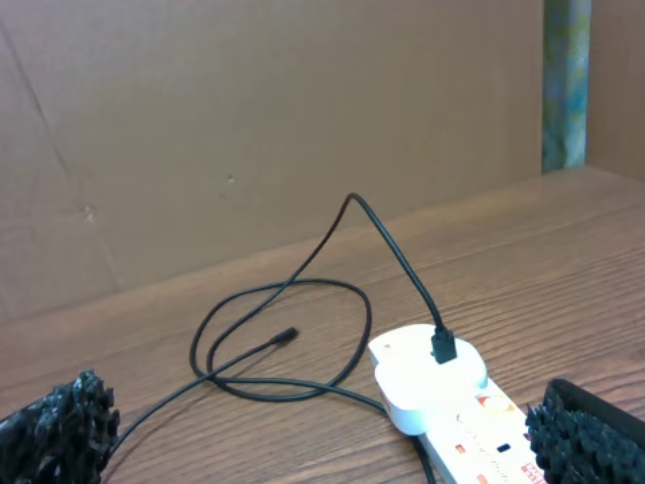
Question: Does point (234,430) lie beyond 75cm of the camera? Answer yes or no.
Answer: no

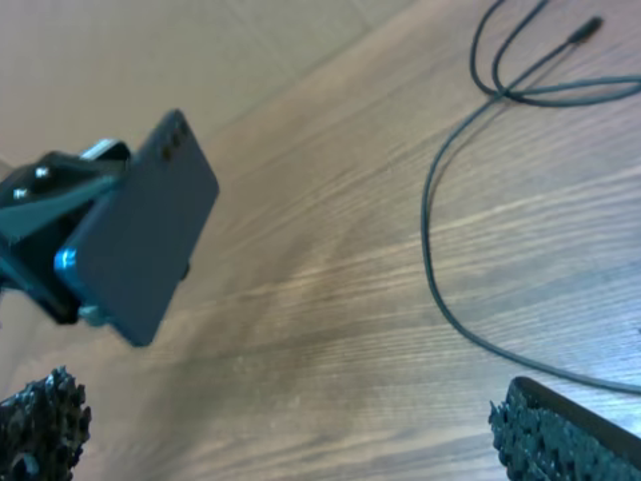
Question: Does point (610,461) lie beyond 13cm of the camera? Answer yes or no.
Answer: no

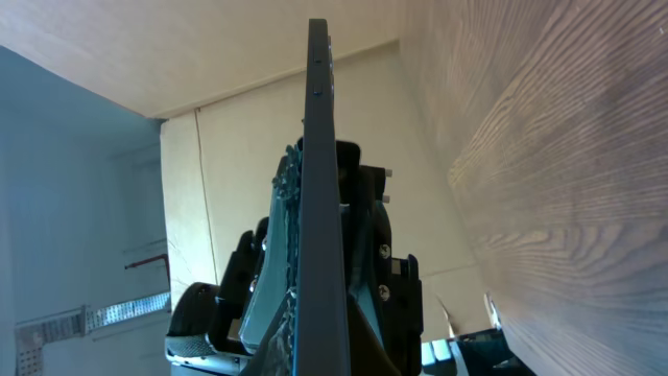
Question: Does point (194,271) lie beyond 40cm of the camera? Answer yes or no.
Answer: yes

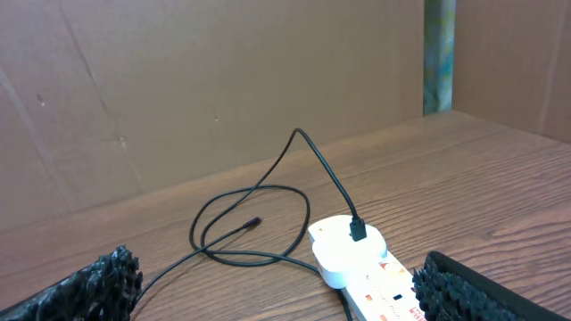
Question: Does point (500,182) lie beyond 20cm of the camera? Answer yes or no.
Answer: yes

